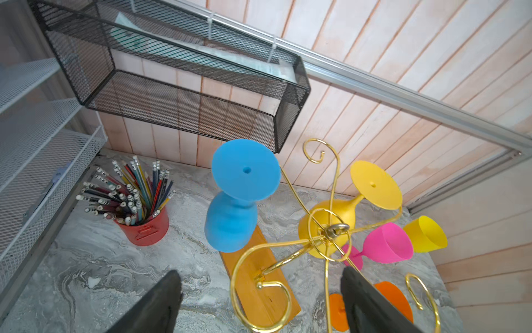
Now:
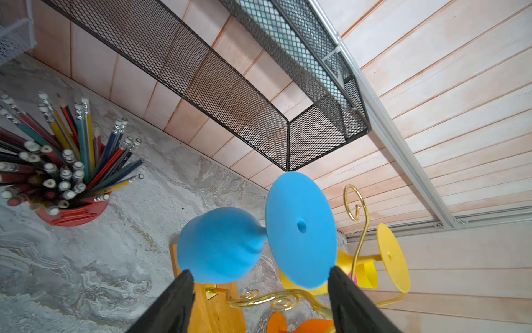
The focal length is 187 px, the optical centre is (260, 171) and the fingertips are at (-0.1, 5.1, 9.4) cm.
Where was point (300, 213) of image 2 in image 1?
[244, 162]
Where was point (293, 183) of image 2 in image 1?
[234, 145]
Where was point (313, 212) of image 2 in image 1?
[254, 159]
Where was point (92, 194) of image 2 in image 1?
[152, 213]
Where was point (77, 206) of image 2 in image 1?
[145, 222]
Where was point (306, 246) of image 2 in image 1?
[251, 180]
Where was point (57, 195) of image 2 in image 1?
[129, 212]
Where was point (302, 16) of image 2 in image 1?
[240, 40]
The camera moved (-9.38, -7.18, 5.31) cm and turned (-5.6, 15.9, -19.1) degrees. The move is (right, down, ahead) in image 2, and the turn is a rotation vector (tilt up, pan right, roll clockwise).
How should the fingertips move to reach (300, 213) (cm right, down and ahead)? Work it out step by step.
In image 1: (244, 162)
Lens distortion: small
With the camera's turn undone = (244, 162) rotated by (5.6, -15.9, 19.1) degrees = (197, 128)
Parallax in x = 197 − 300 = -103 px
Pixels from centre = 197 − 260 = -63 px
Depth = (focal length × move right − pixels from centre × move ahead) ÷ parallax = (187 × (-9.38) − (-63) × 5.31) ÷ (-103) = (-1754.06 − (-334.53)) ÷ (-103) = -1419.53 ÷ (-103) = 13.8 cm
Right of the camera ≈ 2.9 cm
Down from the camera ≈ 2.9 cm
From the fingertips = (right, down, depth) − fingertips = (2.9, 2.9, 13.8) − (-0.1, 5.1, 9.4) = (3.0, -2.2, 4.4) cm
Between the fingers? no
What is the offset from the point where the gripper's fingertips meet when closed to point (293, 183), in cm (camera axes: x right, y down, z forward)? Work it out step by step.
In image 1: (234, 145)
Lens distortion: small
With the camera's turn undone = (234, 145) rotated by (5.6, -15.9, 19.1) degrees = (192, 107)
Parallax in x = 192 − 293 = -101 px
Pixels from centre = 192 − 260 = -68 px
Depth = (focal length × move right − pixels from centre × move ahead) ÷ parallax = (187 × (-9.38) − (-68) × 5.31) ÷ (-101) = (-1754.06 − (-361.08)) ÷ (-101) = -1392.98 ÷ (-101) = 13.8 cm
Right of the camera = (x − centre x) × depth ÷ focal length = (293 − 260) × 13.8 ÷ 187 = 2.4 cm
Down from the camera = (y − centre y) × depth ÷ focal length = (183 − 171) × 13.8 ÷ 187 = 0.9 cm
From the fingertips = (right, down, depth) − fingertips = (2.4, 0.9, 13.8) − (-0.1, 5.1, 9.4) = (2.5, -4.2, 4.4) cm
Between the fingers? no
